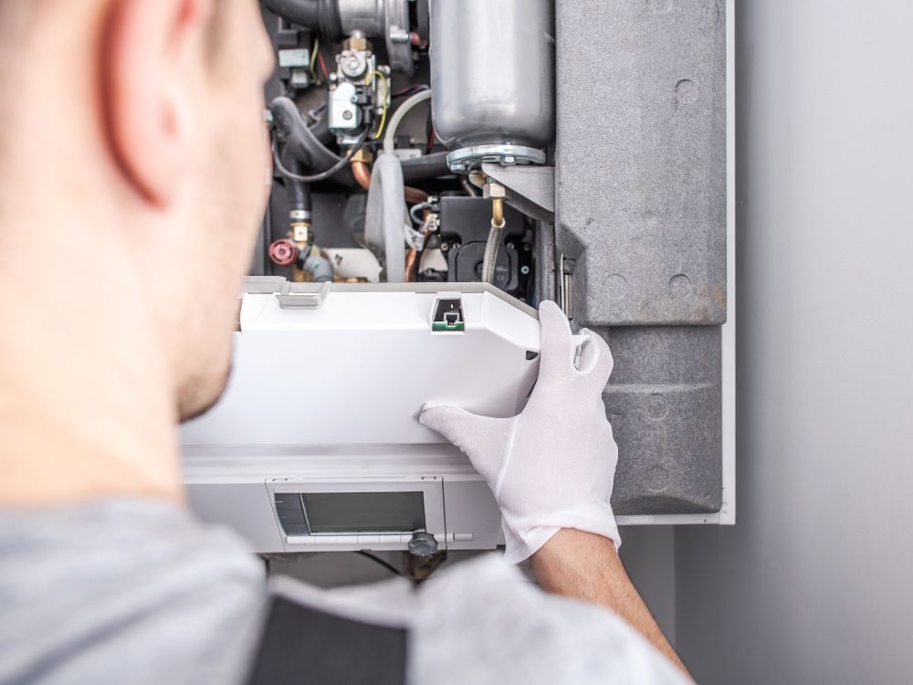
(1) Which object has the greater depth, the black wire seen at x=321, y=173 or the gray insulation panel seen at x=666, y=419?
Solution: the black wire
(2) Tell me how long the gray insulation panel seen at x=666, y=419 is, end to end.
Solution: about 14.7 cm
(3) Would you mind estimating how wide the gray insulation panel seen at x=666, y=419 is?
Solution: about 8.6 cm
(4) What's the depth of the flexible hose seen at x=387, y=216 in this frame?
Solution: about 62.8 cm
